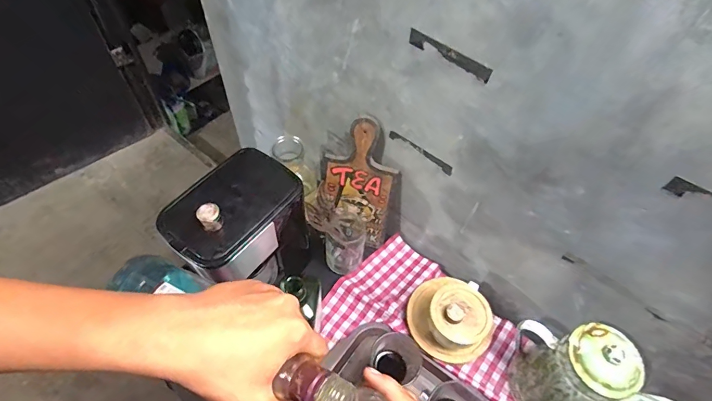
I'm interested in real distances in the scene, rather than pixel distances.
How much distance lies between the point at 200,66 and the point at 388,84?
7.250ft

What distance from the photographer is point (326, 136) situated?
2.648 feet

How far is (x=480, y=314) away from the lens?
63.9cm

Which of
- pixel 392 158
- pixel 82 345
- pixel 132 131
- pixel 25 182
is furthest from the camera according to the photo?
pixel 132 131

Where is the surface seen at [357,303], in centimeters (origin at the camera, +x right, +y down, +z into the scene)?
(0.3, 20.0, 74.6)

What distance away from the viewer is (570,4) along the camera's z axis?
37.0 centimetres

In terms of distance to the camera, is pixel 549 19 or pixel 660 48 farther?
pixel 549 19

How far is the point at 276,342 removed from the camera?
26.9 centimetres

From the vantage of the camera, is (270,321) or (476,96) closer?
(270,321)

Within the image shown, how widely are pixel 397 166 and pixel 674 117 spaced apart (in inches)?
15.98

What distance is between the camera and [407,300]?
0.740 meters

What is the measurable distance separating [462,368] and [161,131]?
77.51 inches

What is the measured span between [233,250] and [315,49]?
36.9 cm

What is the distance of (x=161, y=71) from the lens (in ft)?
7.903

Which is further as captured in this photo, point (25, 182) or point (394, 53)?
point (25, 182)

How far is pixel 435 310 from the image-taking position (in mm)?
640

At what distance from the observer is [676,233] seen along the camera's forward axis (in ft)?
1.434

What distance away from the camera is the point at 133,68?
5.978ft

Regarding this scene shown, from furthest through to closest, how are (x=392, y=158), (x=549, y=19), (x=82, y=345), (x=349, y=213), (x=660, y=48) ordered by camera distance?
(x=349, y=213) → (x=392, y=158) → (x=549, y=19) → (x=660, y=48) → (x=82, y=345)

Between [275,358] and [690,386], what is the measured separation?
0.635 m

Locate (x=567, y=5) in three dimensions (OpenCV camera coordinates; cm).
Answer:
(20.5, -18.9, 37.3)

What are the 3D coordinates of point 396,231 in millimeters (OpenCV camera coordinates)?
(88, 67, 828)

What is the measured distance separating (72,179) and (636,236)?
2.166 meters
